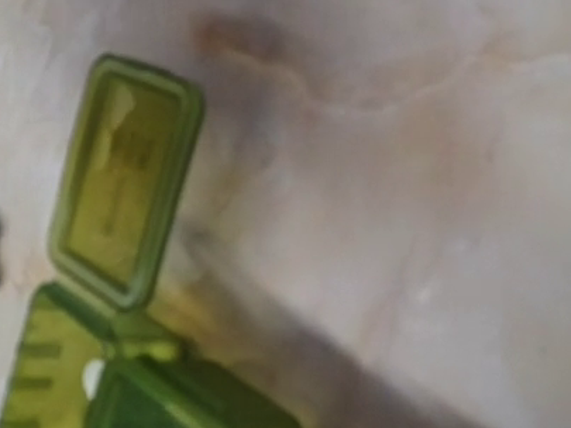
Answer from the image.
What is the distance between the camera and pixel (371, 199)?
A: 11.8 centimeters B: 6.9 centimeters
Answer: A
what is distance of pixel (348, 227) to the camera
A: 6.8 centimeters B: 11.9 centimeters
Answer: B
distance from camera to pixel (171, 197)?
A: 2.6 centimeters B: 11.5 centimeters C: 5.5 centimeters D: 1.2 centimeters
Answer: B
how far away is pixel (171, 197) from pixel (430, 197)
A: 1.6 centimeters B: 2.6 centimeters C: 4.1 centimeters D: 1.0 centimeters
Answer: C
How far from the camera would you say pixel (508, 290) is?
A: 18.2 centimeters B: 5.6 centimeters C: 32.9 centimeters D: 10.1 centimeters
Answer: D
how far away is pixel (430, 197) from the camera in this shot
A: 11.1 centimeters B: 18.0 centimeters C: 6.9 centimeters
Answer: A
